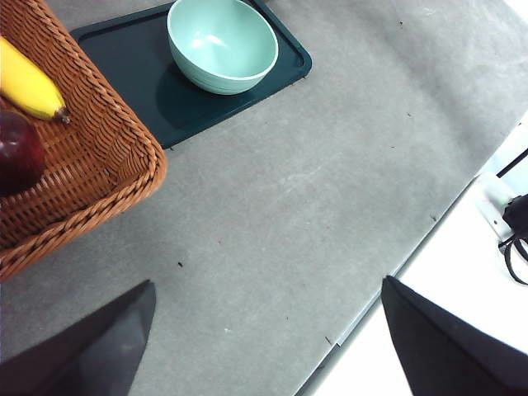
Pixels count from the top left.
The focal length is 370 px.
Estimate the left/right move needed to align the gripper with the plum located at (18, 153). Give it in cm. Digits only. Count right as positive.
-18.4
Can you confirm the basket located at (91, 165) lies to the right of the end effector? Return a boolean.
false
How far does the hand have to reach forward to get level with the tray located at (141, 67) (cm)? Digits only.
33.5
In the robot's wrist image, does the tool tip move up or down to aim at the tray located at (141, 67)?
up
find the forward offset of the plum located at (18, 153) from the fingertips along the approach axis
Give it in cm. Digits only.
16.2
right shift needed to reach the tray located at (141, 67)? Return a boolean.
false
